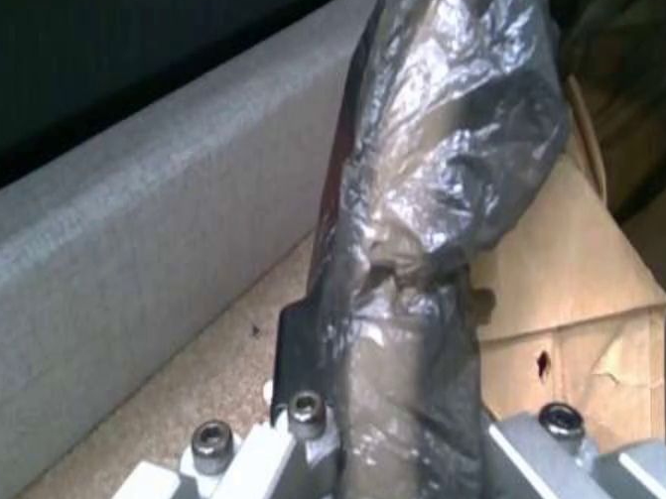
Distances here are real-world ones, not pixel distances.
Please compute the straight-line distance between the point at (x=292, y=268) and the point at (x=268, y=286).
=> 0.032 meters
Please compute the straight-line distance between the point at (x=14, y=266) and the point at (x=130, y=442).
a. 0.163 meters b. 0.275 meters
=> a. 0.163 meters
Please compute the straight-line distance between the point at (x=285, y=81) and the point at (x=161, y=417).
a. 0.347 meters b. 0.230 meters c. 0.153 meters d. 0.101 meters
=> b. 0.230 meters
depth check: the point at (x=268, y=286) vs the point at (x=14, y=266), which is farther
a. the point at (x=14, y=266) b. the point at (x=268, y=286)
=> b. the point at (x=268, y=286)
